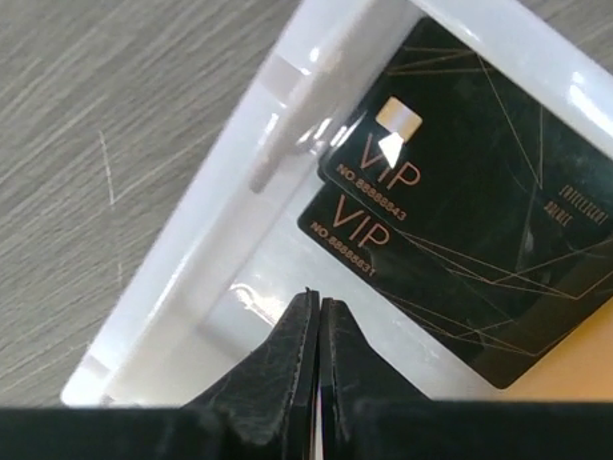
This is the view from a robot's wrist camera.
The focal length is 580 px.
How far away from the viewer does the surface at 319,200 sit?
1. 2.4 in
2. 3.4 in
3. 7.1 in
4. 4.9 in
3
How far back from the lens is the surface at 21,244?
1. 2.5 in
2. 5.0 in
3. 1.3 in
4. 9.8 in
4
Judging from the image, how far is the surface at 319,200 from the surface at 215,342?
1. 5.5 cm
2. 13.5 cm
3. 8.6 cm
3
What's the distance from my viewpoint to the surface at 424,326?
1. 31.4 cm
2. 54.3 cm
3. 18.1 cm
3
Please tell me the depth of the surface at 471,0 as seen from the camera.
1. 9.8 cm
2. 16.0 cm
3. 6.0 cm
1
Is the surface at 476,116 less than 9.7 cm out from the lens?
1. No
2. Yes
1
